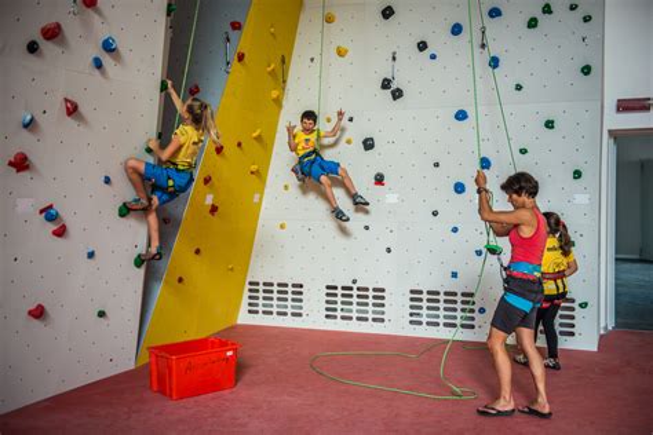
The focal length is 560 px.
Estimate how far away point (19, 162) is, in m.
2.755
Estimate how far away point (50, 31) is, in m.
2.805
